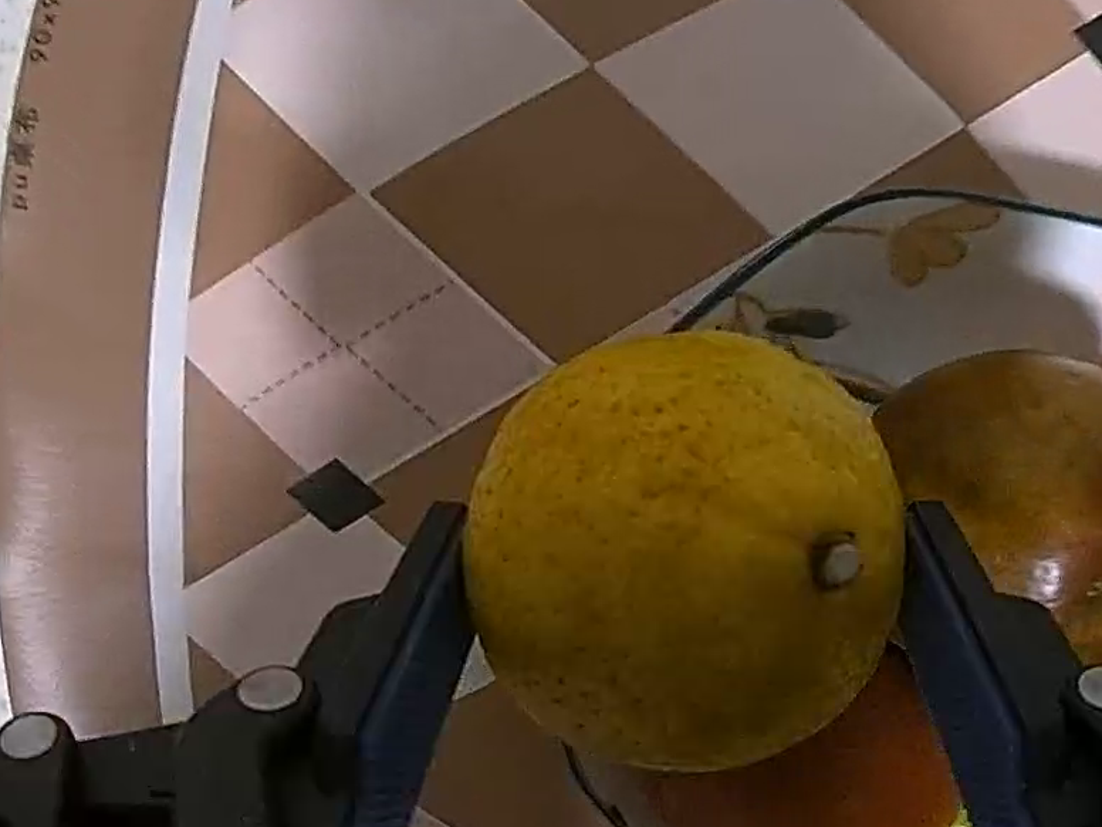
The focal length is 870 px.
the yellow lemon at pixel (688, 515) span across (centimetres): 5
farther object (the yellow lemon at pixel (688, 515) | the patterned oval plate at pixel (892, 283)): patterned oval plate
